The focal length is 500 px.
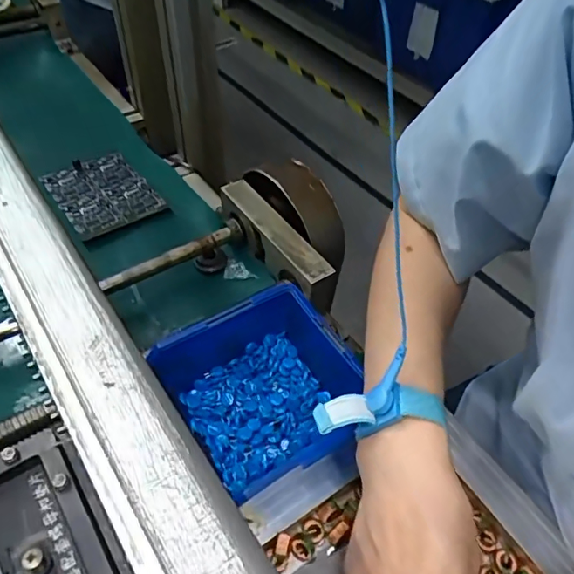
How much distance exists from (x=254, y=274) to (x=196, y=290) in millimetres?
54

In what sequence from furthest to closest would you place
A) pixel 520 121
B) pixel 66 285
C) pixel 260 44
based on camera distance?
pixel 260 44
pixel 66 285
pixel 520 121

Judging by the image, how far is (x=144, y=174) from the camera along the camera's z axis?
546 millimetres

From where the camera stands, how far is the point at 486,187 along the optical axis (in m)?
0.271

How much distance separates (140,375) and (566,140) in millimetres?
237

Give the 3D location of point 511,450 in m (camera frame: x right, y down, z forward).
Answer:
(0.184, 0.134, 0.411)

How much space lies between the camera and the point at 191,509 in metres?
0.225

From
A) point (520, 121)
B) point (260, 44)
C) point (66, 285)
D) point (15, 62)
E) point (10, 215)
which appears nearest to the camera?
point (520, 121)

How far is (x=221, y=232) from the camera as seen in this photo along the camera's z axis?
1.491ft

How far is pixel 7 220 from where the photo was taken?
33.0 centimetres

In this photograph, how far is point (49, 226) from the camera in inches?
13.09

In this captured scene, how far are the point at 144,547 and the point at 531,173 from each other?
0.246 m

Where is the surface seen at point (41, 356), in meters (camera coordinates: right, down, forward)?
(-0.135, 0.038, 0.276)

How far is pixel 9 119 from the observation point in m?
0.732

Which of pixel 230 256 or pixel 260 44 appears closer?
pixel 230 256

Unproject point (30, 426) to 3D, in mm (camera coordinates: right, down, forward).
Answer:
(-169, 92, 329)

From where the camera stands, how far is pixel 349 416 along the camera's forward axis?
27.1 centimetres

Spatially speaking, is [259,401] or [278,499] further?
[259,401]

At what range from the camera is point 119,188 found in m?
0.525

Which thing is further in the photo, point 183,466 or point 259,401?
point 259,401

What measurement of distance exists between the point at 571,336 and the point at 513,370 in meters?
0.288

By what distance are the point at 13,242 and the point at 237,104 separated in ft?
2.857
